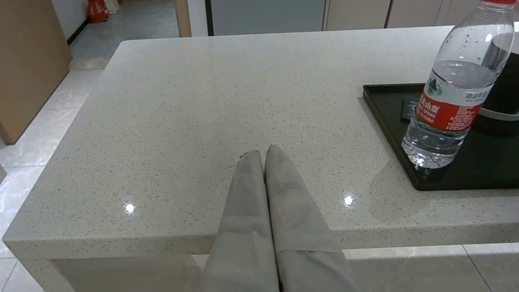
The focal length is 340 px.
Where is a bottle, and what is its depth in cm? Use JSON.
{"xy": [454, 87], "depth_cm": 36.4}
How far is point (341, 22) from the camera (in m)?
1.931
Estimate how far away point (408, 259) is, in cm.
129.3
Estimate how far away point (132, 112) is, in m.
0.567
